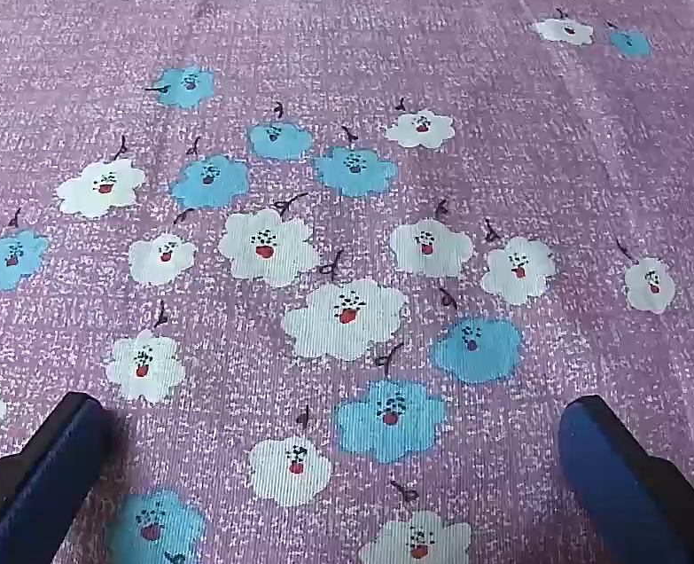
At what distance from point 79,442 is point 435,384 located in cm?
7.7

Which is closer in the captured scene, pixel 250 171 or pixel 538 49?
pixel 250 171

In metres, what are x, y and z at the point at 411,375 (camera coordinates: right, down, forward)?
(0.015, 0.021, 0.122)

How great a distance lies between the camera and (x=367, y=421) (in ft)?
0.381

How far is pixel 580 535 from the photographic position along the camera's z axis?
0.336ft

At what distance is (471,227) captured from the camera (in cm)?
14.4

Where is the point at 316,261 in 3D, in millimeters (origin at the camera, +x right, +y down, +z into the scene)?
(-8, -5, 138)

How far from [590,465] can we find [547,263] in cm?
6.1

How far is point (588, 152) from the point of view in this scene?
0.161 meters

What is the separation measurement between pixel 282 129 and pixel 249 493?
0.348ft

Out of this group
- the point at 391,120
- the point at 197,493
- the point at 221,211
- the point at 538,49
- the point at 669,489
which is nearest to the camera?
the point at 669,489

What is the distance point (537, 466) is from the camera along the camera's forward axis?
0.364 feet

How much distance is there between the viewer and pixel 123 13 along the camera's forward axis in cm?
19.7

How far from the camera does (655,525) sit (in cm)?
6.8

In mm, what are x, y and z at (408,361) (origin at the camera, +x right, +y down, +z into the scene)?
(14, 18, 124)

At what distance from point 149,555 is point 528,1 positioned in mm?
244

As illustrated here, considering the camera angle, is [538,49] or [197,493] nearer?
[197,493]

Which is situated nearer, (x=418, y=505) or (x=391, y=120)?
(x=418, y=505)

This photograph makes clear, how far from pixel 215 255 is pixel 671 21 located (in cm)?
23.7

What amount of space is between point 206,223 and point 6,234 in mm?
62

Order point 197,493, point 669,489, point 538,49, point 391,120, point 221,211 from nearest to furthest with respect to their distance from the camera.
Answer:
point 669,489 < point 197,493 < point 221,211 < point 391,120 < point 538,49

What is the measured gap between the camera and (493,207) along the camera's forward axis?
0.485 ft

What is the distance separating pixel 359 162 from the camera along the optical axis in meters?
0.155
